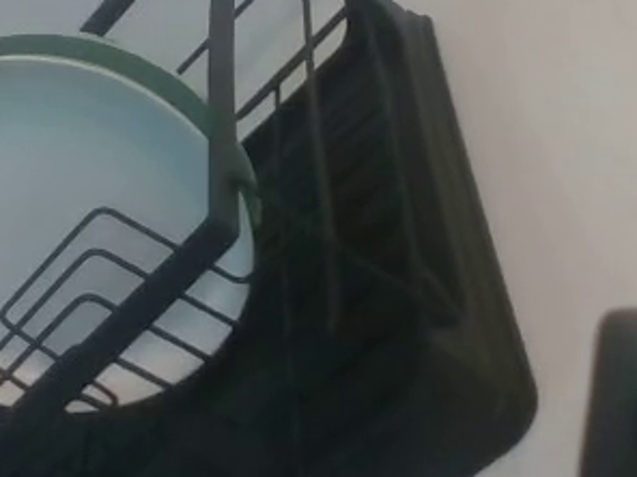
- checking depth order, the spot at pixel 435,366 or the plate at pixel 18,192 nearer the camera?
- the spot at pixel 435,366
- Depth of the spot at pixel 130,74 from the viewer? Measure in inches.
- 20.7 inches
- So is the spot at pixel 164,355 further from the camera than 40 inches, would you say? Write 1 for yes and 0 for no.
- 0
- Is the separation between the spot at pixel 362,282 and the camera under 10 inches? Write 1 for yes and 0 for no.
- 0
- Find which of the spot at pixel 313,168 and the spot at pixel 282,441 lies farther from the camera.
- the spot at pixel 313,168
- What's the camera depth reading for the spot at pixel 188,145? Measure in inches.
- 20.9 inches
